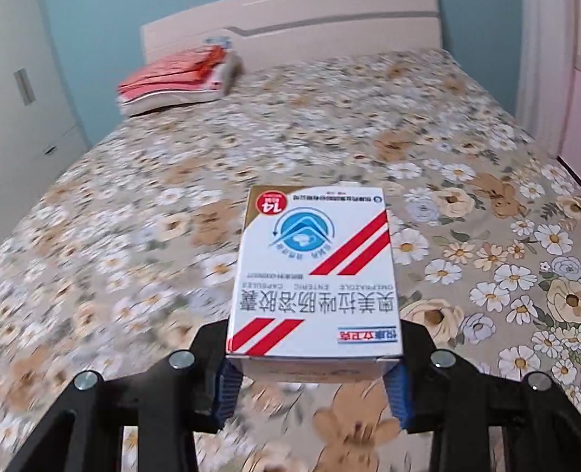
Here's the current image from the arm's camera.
Prompt: Can you measure the white medicine box at 315,278 to point 384,419?
Response: 0.311 metres.

Prompt: For this image, determine the depth of the white medicine box at 315,278.
Response: 0.094 metres.

Prompt: distance from point 40,324 to point 254,227?
Response: 0.695 metres.

Prompt: What's the range from the camera to point 213,137?
Response: 1.073 metres.

Prompt: What distance is point 254,227 from the camera at?
Response: 0.104 metres.

